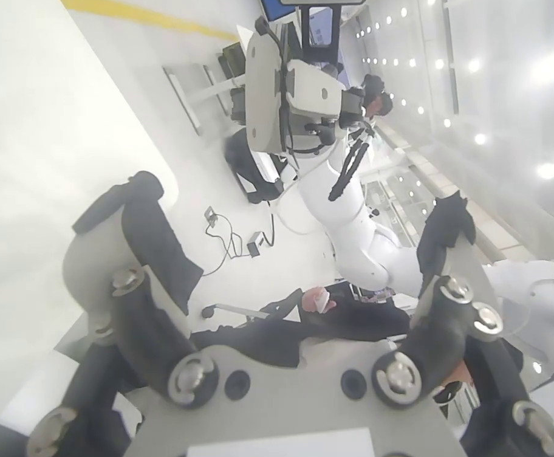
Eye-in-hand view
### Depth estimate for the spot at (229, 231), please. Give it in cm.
213.2 centimeters.

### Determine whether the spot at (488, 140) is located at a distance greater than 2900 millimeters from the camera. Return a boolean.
True

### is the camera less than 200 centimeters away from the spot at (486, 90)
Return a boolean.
False

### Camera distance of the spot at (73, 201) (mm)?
382 millimeters.

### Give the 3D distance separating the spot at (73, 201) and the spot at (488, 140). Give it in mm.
5625 millimeters.

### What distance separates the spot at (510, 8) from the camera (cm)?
295.9 centimeters.

